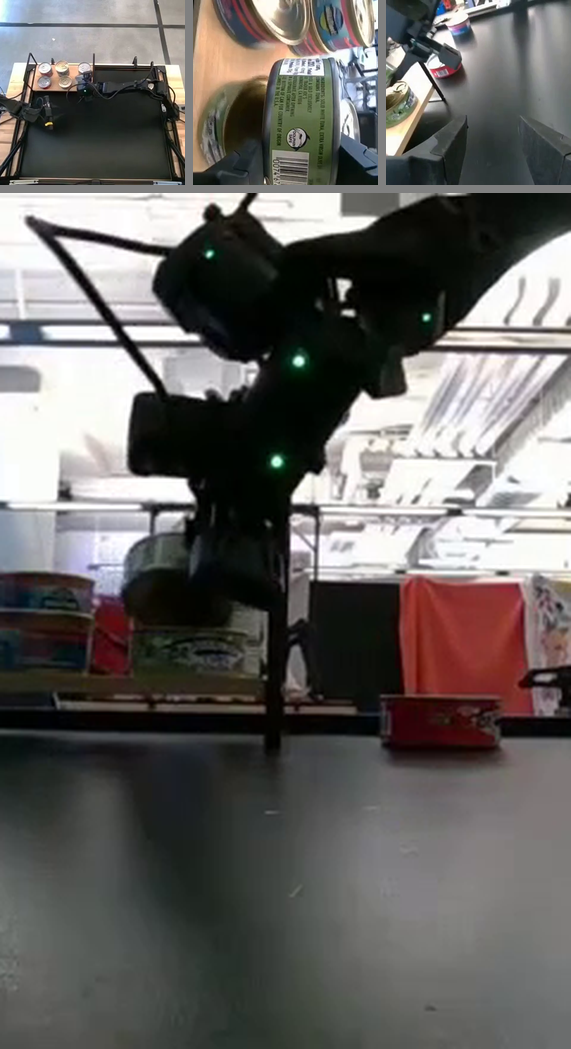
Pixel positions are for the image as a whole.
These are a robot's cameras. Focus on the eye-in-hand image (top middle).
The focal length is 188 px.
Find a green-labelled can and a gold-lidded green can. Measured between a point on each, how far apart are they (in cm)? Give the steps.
Green-labelled can: pixel (301, 107), depth ~ 7.8 cm
Gold-lidded green can: pixel (229, 125), depth ~ 12.0 cm
Offset in the image plane ~ 4.3 cm
Depth offset = 12.0 - 7.8 = 4.2 cm
Total distance = sqrt(offset in the image plane**2 + depth offset**2) = sqrt(4.3**2 + 4.2**2) = 6.0 cm
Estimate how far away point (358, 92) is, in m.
3.281
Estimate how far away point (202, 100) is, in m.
0.141
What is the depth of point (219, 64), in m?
0.155
